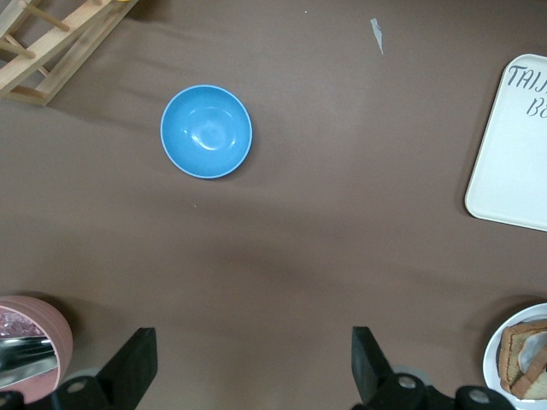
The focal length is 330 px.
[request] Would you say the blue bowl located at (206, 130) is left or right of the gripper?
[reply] left
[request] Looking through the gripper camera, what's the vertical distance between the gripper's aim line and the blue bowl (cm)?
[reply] up 15.4cm
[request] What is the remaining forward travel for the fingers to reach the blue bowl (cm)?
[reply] roughly 37.4cm
